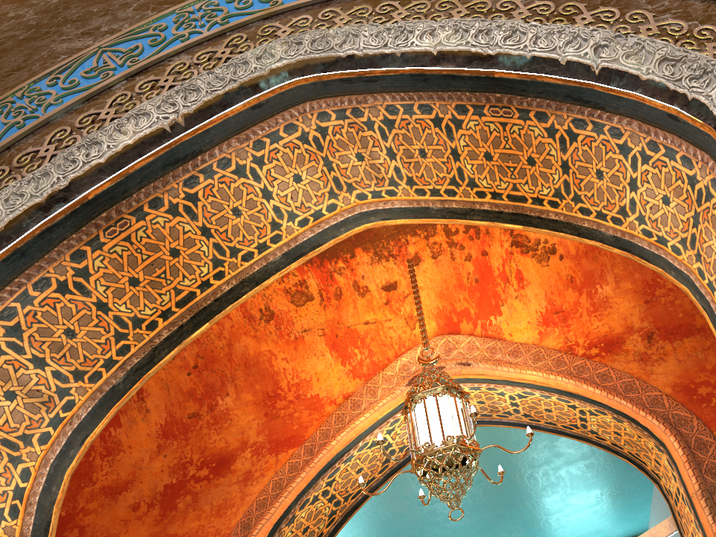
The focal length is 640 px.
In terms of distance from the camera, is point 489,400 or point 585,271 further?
point 489,400

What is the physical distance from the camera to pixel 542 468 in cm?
789

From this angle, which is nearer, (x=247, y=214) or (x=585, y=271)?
(x=247, y=214)

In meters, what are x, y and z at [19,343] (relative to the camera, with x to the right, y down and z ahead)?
(-1.59, 0.38, 3.51)

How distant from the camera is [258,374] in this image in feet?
20.3

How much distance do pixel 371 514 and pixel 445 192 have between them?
5.66 meters

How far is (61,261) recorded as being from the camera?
11.5 feet

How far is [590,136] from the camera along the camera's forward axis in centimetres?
301

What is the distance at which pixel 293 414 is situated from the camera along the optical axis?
6057mm

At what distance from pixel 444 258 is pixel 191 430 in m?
2.82

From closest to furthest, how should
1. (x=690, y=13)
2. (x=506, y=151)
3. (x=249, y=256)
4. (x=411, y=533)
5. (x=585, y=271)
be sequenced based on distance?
(x=690, y=13), (x=506, y=151), (x=249, y=256), (x=585, y=271), (x=411, y=533)

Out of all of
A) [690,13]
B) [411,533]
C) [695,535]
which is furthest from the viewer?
[411,533]

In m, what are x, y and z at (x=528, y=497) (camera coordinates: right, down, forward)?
(2.43, 3.26, 8.58)

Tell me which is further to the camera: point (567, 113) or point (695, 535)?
point (695, 535)

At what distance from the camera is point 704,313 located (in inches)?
121

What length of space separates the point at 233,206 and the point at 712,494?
395 centimetres

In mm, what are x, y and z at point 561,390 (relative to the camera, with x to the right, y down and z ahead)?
(1794, 1072, 5335)

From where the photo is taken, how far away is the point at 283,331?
6.14 m

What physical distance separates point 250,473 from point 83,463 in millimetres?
1650

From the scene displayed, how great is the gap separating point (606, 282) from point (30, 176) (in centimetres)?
435

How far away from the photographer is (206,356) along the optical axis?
6.27 meters

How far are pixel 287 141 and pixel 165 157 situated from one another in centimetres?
62

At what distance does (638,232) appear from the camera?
10.7ft
